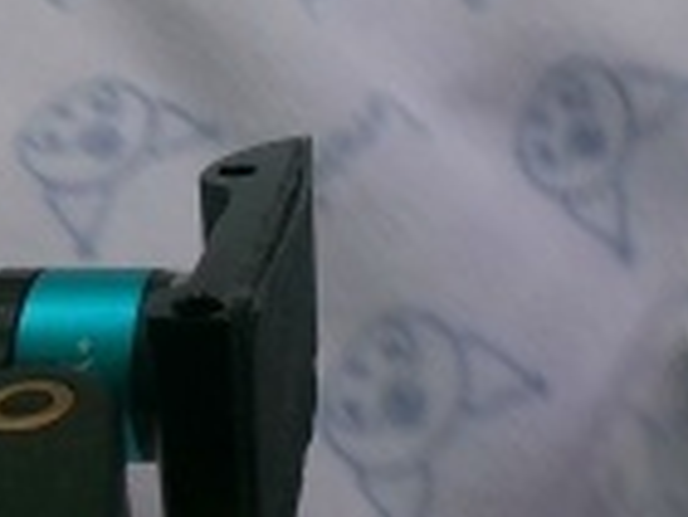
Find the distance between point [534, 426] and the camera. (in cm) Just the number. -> 13.9
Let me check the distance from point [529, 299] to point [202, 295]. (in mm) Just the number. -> 80
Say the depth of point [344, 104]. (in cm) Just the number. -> 16.5
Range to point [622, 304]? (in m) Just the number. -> 0.148
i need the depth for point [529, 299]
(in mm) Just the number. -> 148
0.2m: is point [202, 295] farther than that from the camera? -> Nope
